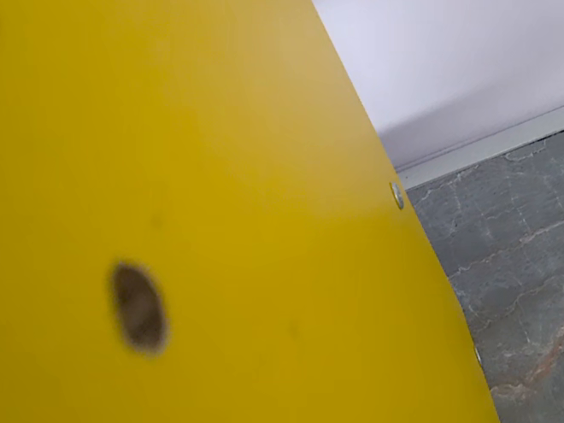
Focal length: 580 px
Operator: Is the spot at pixel (505, 173) less than 30 centimeters away from where the picture was taken? Format: JSON
Robot: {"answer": false}
Operator: Camera-to-spot at pixel (428, 134) range, in cm? Format: JSON
Robot: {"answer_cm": 41.9}
Operator: I'm trying to tell which is farther from the camera, the spot at pixel (519, 394) or the spot at pixel (531, 25). Format: JSON
Robot: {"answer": "spot at pixel (531, 25)"}
Operator: depth from camera for the spot at pixel (554, 63)
Report lengths in cm. Format: JSON
Robot: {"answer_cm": 37.6}
